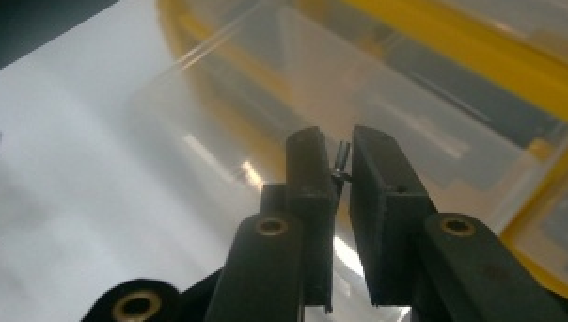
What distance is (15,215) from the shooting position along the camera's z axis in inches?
13.80

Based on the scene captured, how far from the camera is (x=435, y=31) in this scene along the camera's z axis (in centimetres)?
13.1

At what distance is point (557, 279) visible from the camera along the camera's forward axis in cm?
17.4

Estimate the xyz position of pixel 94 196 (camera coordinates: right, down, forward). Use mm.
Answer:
(-161, 30, 354)

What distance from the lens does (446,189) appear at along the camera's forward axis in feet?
0.601

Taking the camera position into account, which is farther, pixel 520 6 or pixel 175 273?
pixel 175 273

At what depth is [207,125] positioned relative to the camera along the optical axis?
15.07 inches

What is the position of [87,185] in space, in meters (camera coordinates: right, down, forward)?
(-0.170, 0.021, 0.361)

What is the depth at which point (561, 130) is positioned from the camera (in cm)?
12.7

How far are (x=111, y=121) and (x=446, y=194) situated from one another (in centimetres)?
32.2

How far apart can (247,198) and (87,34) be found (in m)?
0.284

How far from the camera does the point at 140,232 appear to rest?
334 mm

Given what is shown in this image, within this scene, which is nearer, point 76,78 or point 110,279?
point 110,279

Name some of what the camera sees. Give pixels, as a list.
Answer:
- box (258, 89)
- small screw (339, 161)

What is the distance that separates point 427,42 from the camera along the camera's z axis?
0.135 meters

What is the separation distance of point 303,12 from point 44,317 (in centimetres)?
28.8

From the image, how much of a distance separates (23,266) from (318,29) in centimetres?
30.3
